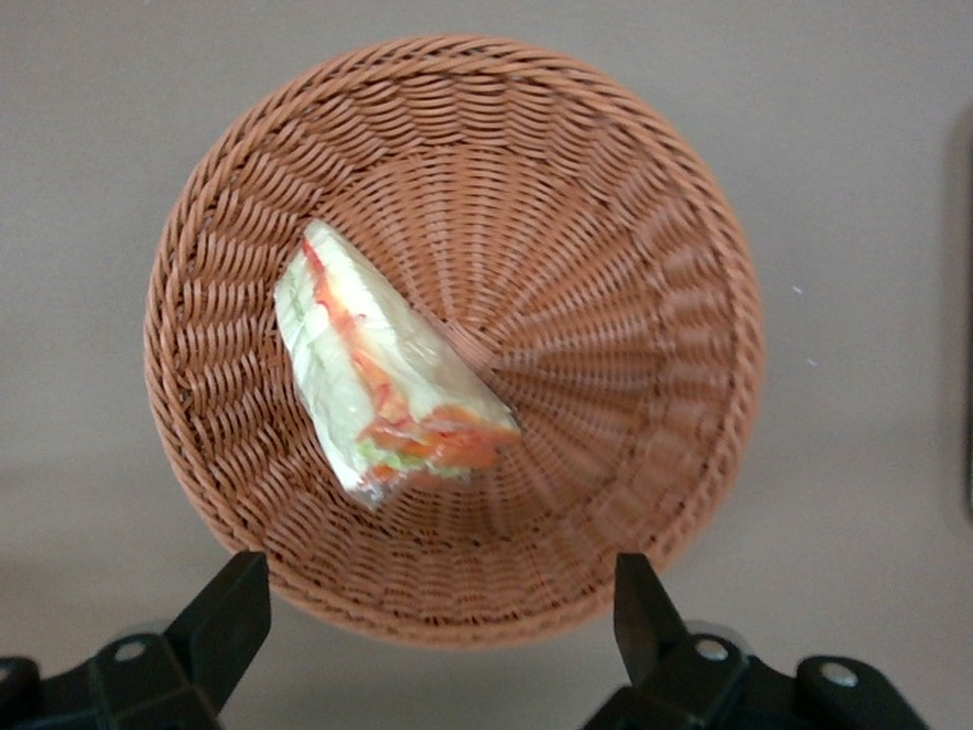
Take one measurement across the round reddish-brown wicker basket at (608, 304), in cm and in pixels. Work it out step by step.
True size: about 29.1 cm
Opposite edges: (209, 524), (697, 158)
Apparent size = sqrt((697 - 209)^2 + (524 - 158)^2) = 610 px
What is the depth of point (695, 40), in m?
0.307
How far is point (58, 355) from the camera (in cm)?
33.1
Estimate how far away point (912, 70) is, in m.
0.311
